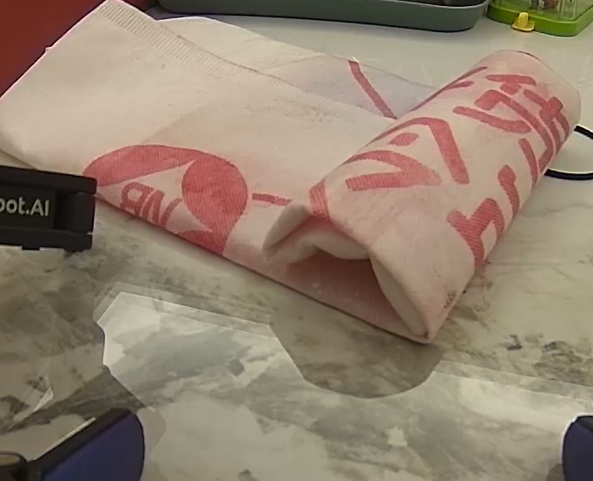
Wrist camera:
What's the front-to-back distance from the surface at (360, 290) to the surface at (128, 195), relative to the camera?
4.5cm
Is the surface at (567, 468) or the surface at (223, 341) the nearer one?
The surface at (567, 468)
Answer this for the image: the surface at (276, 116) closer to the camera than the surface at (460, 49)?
Yes
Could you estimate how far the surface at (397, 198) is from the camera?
17.3cm
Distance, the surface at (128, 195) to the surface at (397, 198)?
10.5cm
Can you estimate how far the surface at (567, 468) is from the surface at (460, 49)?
28.5cm
